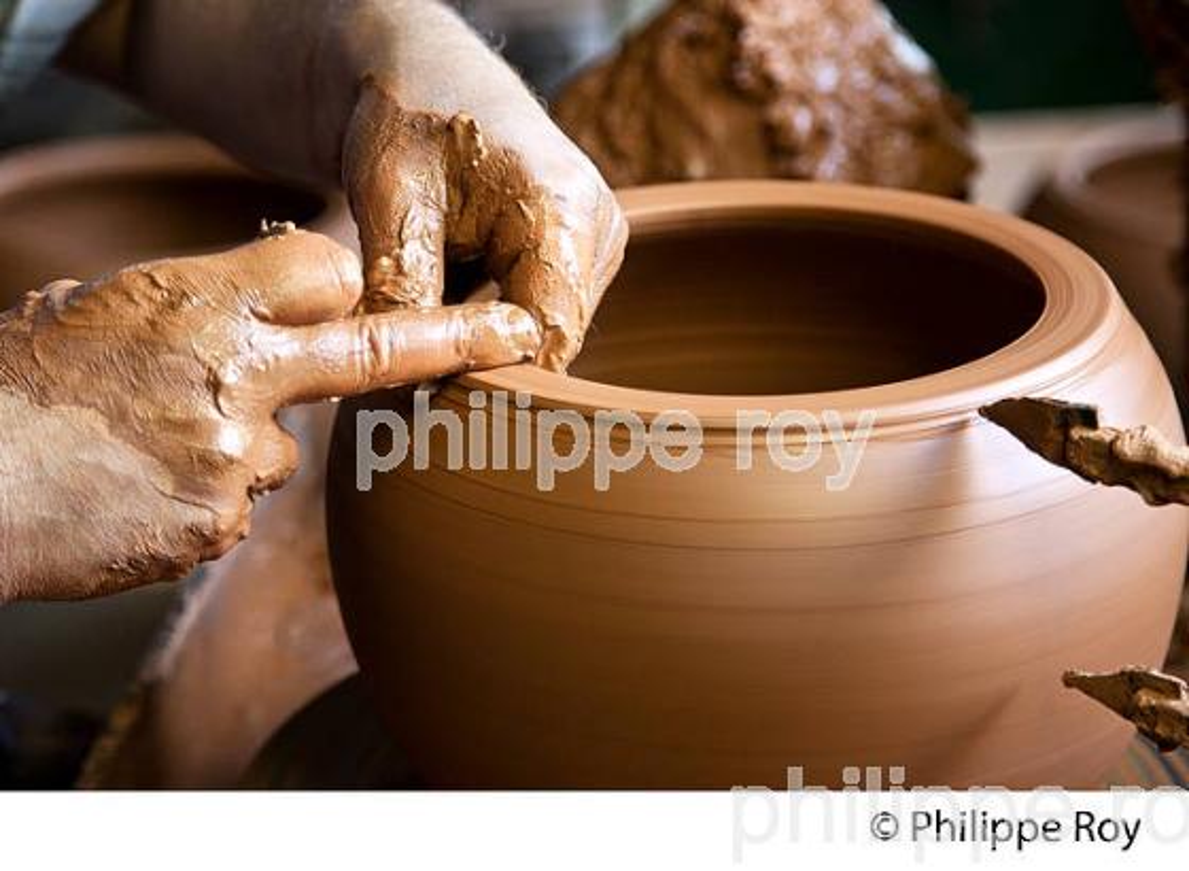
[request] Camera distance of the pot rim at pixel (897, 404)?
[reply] 779mm
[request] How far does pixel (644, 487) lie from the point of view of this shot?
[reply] 779mm
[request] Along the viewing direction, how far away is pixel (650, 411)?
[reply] 784mm
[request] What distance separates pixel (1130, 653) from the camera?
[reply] 825mm
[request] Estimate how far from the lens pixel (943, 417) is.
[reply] 781mm
